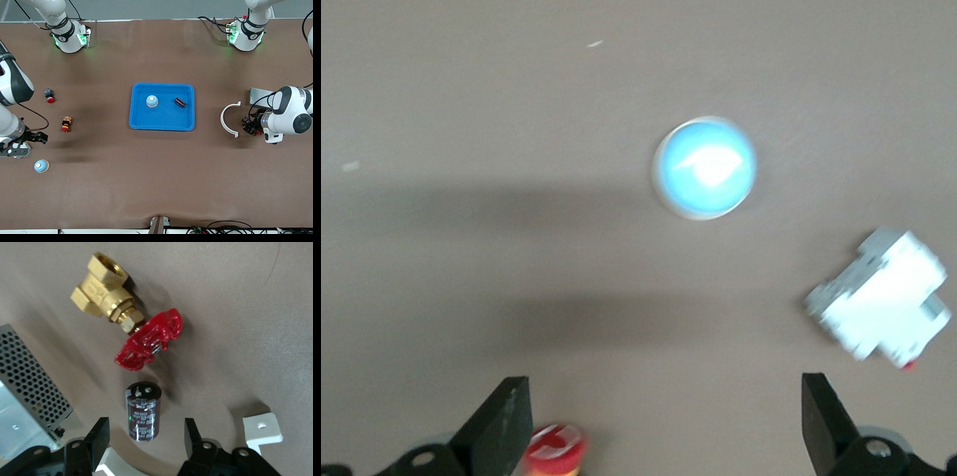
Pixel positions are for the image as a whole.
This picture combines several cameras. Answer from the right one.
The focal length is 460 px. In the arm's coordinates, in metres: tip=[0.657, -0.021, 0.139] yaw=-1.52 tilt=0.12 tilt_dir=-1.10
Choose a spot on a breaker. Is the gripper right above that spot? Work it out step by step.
Breaker: pixel (882, 309)
Where the gripper would land: (654, 290)
Offset right in the image ≈ 0.142 m
Offset up in the image ≈ -0.010 m
Image right, in the arm's axes = (cos(yaw), sin(yaw)) = (cos(-1.52), sin(-1.52)) = (0.051, -0.999)
Image up, in the arm's axes = (-sin(yaw), cos(yaw)) = (0.999, 0.051)
Move = offset right × image right + offset up × image up = 0.142 × (0.051, -0.999) + (-0.010) × (0.999, 0.051) = (-0.003, -0.142) m
New position = tip + move = (0.657, -0.021) + (-0.003, -0.142) = (0.654, -0.163) m
Distance to move = √((-0.003)² + (-0.142)²) = 0.142 m
Lined up (within 0.02 m)? 0.142 ≥ 0.02, so no
